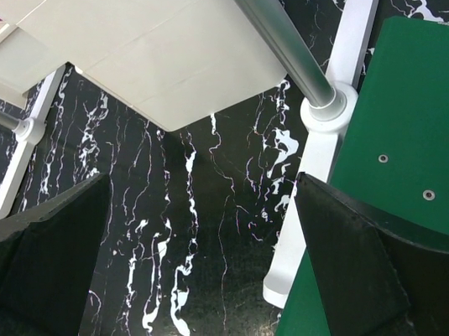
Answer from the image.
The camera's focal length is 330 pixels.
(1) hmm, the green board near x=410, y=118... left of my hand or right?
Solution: That's right.
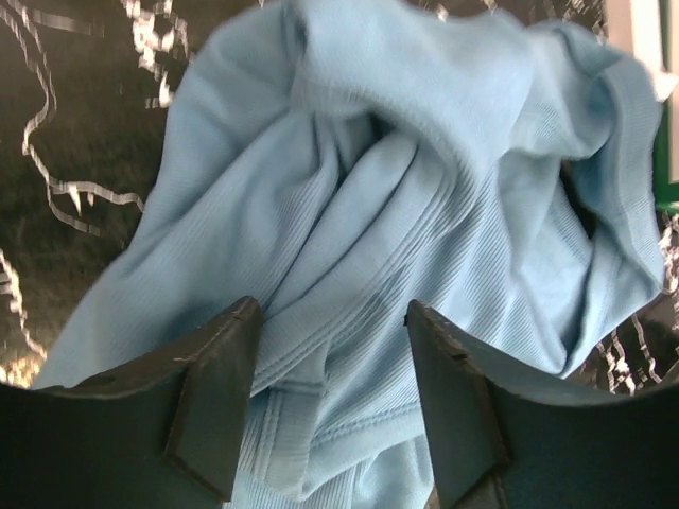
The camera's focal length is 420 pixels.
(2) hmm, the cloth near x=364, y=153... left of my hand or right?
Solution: That's right.
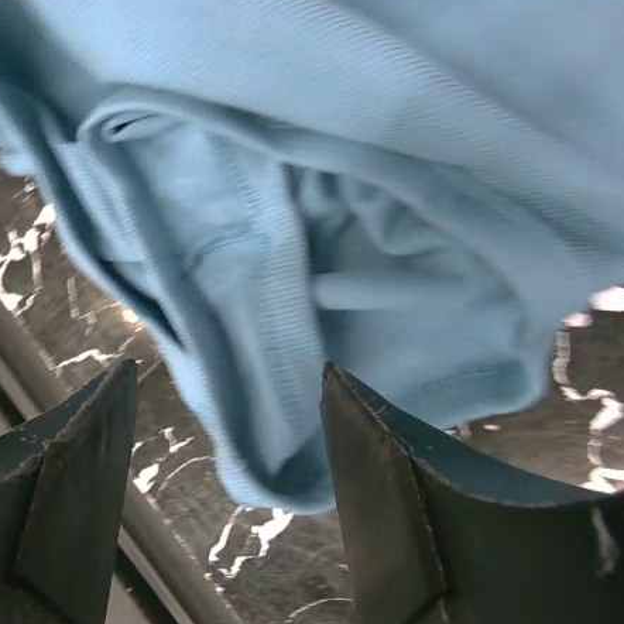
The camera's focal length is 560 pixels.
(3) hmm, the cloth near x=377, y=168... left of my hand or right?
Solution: That's right.
